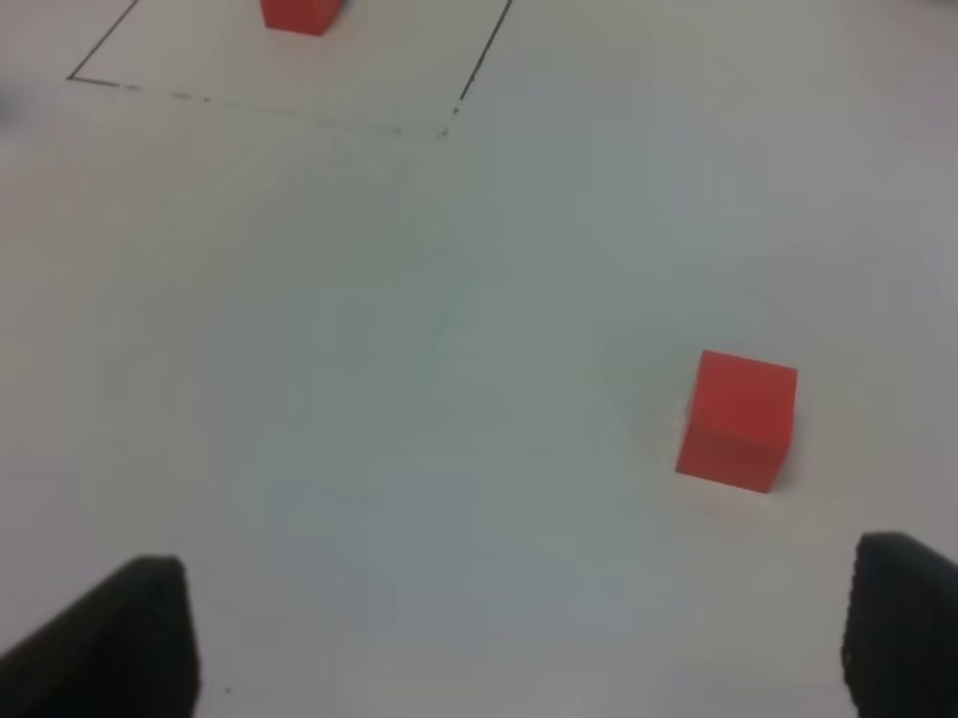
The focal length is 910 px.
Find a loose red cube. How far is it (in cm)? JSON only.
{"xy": [737, 421], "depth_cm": 37.6}
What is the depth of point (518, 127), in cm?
55.4
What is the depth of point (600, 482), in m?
0.399
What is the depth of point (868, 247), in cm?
48.6
